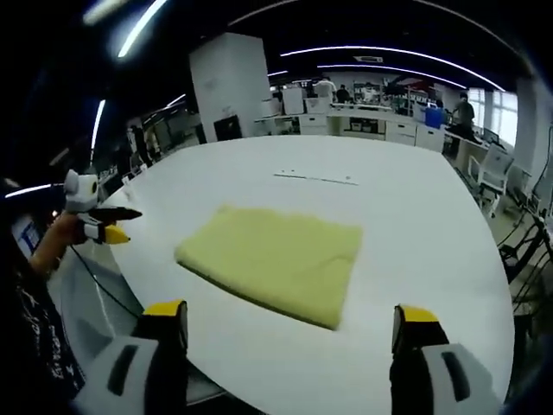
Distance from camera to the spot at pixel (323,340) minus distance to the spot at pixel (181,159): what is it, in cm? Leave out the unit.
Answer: -103.1
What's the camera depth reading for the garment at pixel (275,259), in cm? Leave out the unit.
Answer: 33.1
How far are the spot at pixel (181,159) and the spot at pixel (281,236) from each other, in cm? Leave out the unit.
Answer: 130.8
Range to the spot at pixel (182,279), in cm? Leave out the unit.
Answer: 31.4
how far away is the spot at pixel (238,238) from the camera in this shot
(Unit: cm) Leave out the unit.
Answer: 39.1
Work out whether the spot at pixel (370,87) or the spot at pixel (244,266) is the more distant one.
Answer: spot at pixel (370,87)
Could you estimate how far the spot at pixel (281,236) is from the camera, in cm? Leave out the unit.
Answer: 37.6
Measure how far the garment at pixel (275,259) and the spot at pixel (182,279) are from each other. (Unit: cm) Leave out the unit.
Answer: 19.7
